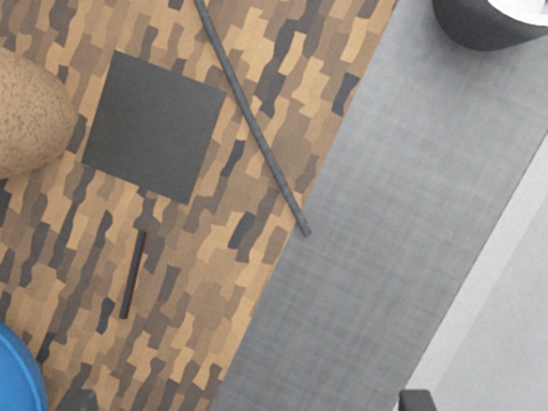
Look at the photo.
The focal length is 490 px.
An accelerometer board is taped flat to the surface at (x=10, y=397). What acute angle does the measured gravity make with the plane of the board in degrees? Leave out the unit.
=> 90
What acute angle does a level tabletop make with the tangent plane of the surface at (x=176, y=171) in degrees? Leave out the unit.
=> 0
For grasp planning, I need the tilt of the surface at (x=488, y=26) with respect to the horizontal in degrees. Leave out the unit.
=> 88
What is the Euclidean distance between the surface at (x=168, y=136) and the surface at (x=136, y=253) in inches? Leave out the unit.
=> 3.4
